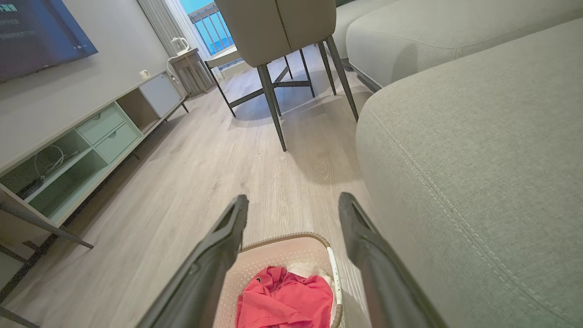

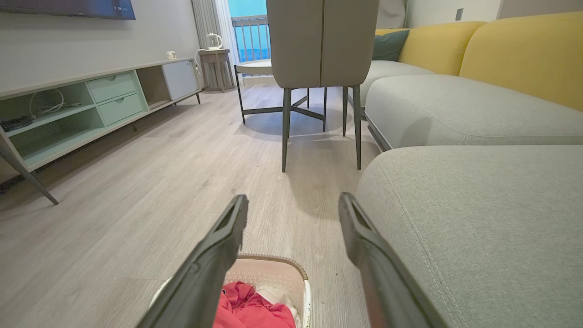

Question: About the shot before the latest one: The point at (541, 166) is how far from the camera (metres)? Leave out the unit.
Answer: 0.22

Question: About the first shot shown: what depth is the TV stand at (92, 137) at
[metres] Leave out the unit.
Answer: 1.45

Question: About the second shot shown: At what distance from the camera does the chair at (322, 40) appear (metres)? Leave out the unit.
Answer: 0.86

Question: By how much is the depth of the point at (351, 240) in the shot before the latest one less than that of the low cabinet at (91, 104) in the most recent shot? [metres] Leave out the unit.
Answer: 1.31

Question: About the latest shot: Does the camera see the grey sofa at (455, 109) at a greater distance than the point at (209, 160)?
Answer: No

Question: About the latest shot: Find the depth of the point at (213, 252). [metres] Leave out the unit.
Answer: 0.08

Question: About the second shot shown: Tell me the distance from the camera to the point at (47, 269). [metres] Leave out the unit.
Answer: 0.71

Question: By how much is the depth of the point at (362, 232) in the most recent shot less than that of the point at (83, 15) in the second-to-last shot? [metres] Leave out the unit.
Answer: 2.10

